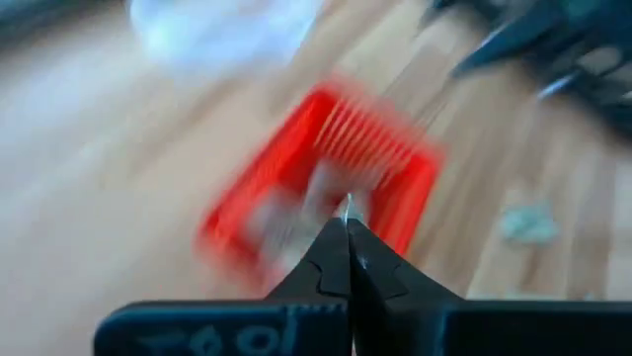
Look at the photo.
The along-axis distance from the fingertips to the basket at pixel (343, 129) works out to 16.3cm.
